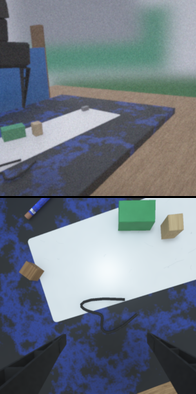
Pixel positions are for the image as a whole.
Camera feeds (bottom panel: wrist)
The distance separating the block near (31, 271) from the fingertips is 9.3in.
